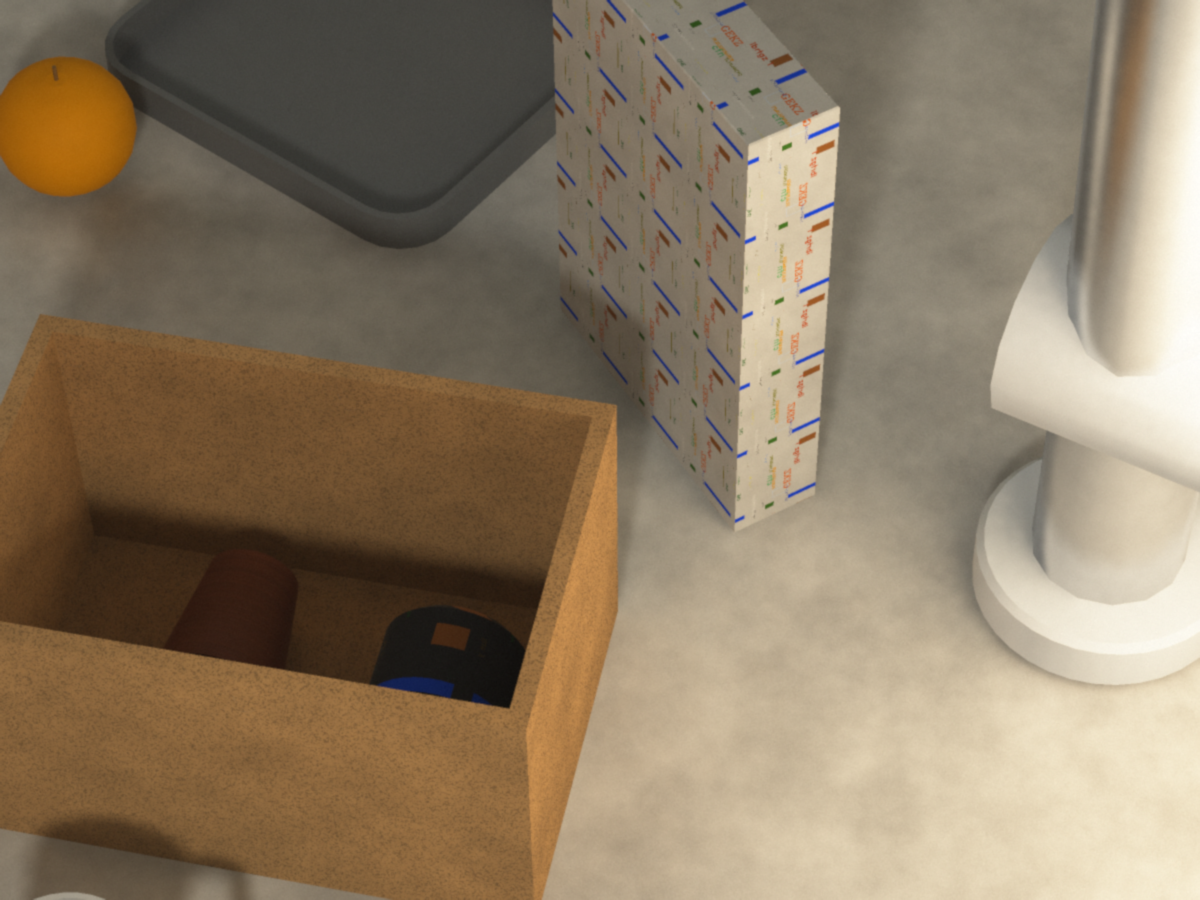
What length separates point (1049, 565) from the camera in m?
1.735

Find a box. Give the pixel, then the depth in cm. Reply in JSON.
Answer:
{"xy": [700, 233], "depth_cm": 167.6}

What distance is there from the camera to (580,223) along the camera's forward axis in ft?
5.990

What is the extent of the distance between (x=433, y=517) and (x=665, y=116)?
0.808 ft

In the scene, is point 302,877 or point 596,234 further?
point 596,234

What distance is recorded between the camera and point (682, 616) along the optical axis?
5.813ft

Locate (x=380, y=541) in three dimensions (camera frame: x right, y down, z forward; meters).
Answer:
(-0.116, 0.048, 1.755)

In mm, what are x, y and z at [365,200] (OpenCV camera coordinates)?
(-139, -148, 1966)

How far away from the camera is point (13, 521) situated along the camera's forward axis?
5.459 ft

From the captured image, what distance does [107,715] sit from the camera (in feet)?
5.202

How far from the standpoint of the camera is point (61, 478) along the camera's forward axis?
1.732 meters

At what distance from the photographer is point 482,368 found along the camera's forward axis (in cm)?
188.5

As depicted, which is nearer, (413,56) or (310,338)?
(310,338)

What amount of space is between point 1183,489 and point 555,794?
35.2 centimetres

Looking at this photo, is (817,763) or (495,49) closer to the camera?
(817,763)

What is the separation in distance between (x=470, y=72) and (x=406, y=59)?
1.63 inches

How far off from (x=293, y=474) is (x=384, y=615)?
0.322 feet

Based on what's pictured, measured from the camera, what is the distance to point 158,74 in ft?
6.680
